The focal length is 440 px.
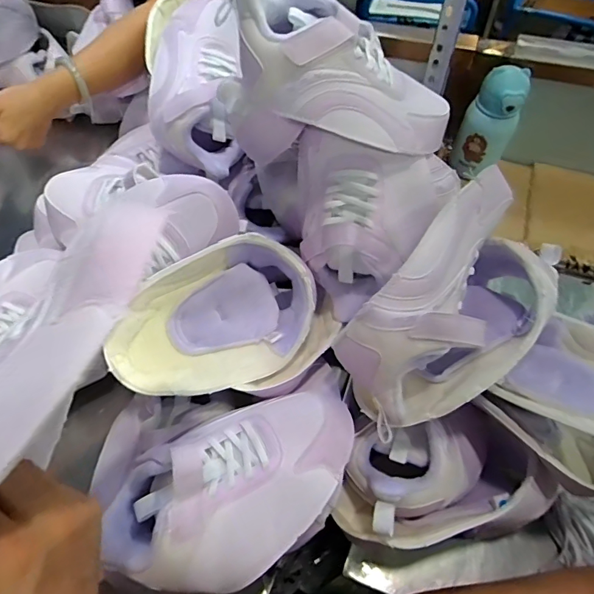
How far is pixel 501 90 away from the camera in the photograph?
2.102ft

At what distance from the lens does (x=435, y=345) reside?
1.190ft

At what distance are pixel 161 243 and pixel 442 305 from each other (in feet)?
0.957

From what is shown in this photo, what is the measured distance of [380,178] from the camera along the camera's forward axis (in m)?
0.442

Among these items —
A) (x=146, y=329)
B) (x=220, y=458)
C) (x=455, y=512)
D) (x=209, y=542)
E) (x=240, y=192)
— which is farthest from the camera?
(x=240, y=192)

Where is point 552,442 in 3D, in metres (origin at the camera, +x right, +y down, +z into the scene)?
(0.251, 0.142, 0.430)

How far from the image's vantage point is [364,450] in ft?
1.446

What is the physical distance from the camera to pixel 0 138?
59.0cm

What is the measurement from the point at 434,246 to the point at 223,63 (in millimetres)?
380

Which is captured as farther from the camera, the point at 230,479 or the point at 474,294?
the point at 474,294

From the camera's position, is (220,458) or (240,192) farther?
(240,192)

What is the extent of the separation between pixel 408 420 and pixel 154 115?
46.7 centimetres

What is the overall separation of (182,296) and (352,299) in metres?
0.190

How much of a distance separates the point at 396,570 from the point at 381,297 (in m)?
0.303

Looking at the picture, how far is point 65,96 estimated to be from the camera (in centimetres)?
62.1

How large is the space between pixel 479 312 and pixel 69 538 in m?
0.389

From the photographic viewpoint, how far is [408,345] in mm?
356

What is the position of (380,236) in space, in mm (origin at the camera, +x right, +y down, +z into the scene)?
(85, -62, 446)

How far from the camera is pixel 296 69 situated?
37.6 cm

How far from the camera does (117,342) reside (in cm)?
44.5

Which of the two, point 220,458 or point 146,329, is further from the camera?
point 146,329

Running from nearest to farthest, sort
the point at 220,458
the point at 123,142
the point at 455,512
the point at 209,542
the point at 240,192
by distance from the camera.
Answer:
the point at 209,542, the point at 220,458, the point at 455,512, the point at 240,192, the point at 123,142

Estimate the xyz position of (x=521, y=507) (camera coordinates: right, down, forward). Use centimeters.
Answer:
(19.9, 18.7, 39.0)
